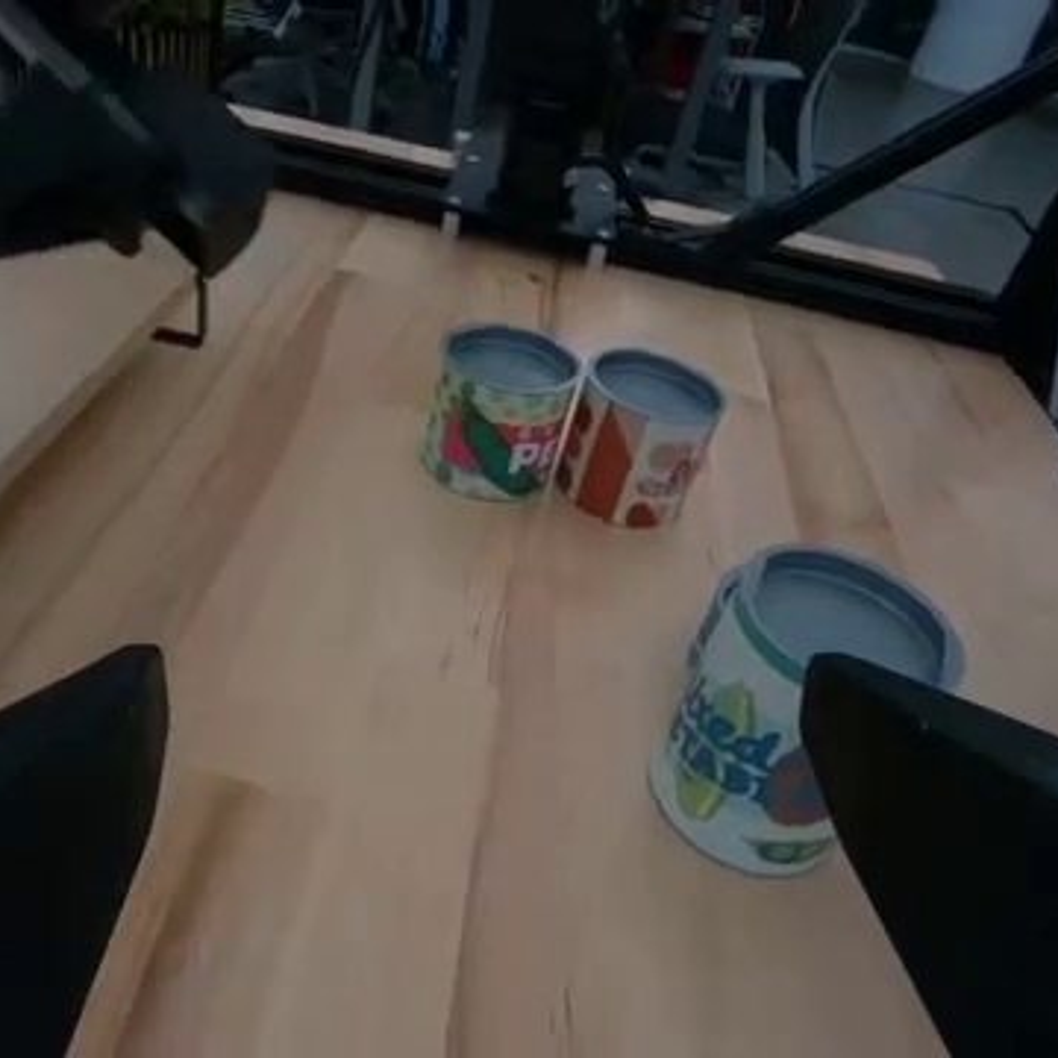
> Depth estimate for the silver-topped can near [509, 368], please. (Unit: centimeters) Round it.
43 centimeters.
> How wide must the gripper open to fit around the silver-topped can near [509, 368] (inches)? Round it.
2 inches.
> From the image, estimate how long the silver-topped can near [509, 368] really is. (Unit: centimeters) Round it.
8 centimeters.
